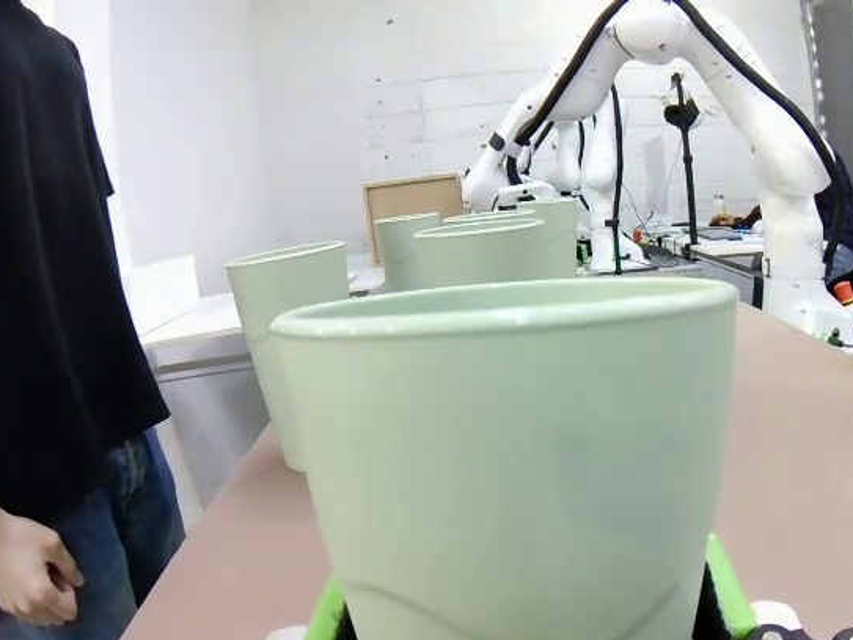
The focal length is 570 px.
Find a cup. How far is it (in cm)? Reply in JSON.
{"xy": [514, 507], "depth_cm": 6.9}
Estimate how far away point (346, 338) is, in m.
0.068
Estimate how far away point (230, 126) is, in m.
2.570
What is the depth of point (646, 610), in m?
0.081
